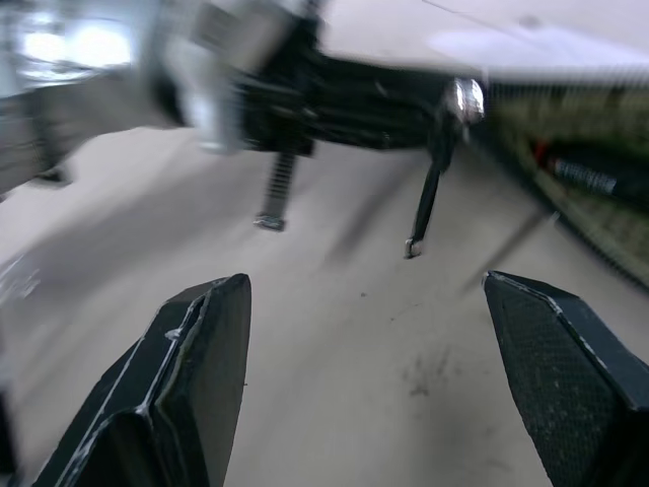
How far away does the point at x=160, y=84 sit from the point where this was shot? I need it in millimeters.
157 mm
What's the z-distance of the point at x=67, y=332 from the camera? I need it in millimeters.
230 mm
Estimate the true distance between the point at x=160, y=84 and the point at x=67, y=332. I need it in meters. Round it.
0.16 m
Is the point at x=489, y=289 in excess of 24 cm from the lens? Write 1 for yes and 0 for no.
0
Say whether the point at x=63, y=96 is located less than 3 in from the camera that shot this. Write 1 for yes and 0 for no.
0
